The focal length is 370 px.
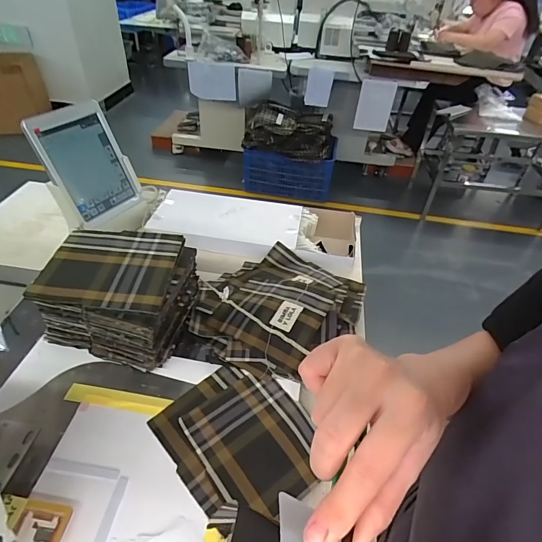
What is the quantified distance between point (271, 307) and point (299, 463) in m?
0.224

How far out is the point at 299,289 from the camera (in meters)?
0.612

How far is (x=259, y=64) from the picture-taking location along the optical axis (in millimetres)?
2284

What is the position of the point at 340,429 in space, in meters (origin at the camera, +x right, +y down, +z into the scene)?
(0.035, 0.079, 0.186)

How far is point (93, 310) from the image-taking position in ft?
1.505

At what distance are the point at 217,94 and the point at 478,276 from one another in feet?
6.051

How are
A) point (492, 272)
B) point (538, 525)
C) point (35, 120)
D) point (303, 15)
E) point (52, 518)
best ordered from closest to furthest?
point (538, 525)
point (52, 518)
point (35, 120)
point (492, 272)
point (303, 15)

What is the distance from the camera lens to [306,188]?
2377 mm

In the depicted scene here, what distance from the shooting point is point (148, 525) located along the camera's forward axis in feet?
1.295

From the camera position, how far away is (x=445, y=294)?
1.916m

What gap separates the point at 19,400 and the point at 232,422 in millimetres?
288

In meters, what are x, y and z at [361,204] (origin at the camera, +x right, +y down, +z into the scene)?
(0.628, -0.462, 2.590)

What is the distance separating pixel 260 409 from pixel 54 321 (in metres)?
0.307

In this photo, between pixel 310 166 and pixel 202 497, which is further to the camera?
pixel 310 166

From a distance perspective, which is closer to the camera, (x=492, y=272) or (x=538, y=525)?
(x=538, y=525)

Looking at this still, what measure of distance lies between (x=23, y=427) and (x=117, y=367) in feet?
0.413

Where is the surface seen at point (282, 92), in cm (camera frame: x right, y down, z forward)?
(7.7, -117.2, 245.8)

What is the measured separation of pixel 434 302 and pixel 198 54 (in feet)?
6.459

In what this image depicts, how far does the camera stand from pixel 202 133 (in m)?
2.722

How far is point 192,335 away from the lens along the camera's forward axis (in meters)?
0.575

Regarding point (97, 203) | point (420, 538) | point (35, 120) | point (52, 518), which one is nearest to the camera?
point (420, 538)

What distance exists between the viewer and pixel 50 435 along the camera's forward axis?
0.462m
